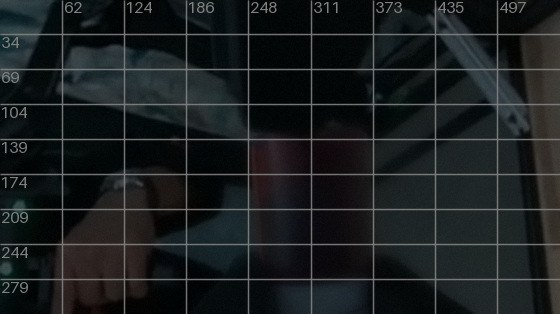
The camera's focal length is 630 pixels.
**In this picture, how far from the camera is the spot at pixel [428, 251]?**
2.11 metres

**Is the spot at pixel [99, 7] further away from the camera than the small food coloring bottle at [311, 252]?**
Yes

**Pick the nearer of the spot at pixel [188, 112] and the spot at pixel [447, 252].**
The spot at pixel [447, 252]

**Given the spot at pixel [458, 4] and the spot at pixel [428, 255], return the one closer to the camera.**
The spot at pixel [458, 4]

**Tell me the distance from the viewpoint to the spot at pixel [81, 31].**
0.66 metres

